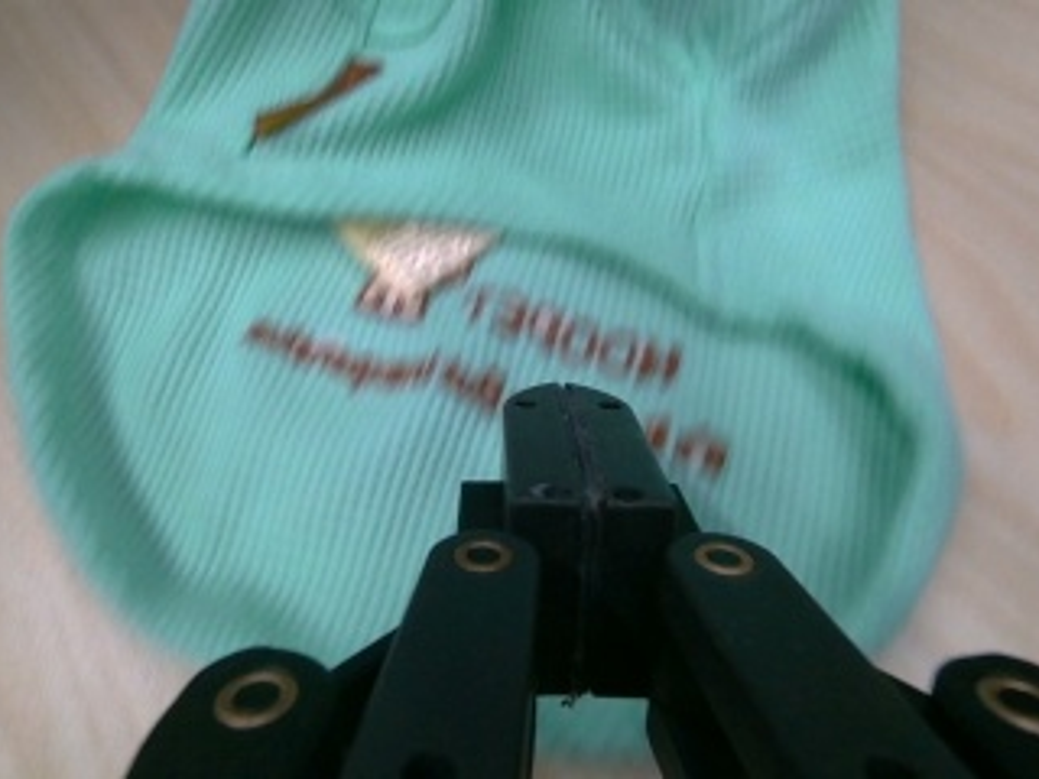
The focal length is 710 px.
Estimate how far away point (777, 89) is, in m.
0.169
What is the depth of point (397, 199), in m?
0.161
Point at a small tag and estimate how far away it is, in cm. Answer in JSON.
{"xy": [420, 254], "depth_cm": 15.4}
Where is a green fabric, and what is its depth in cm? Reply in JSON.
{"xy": [660, 137], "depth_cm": 16.5}
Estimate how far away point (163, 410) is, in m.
0.141
